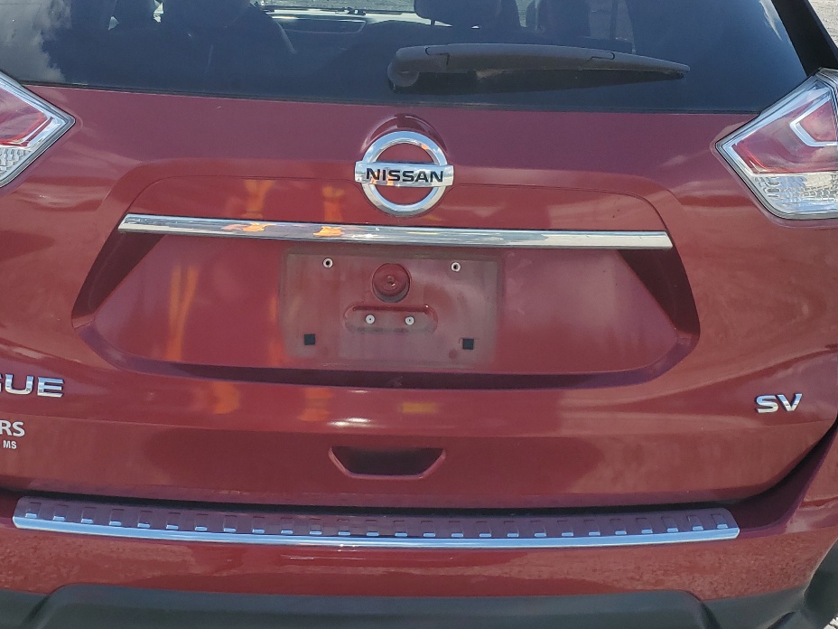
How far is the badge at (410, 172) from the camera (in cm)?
143.5
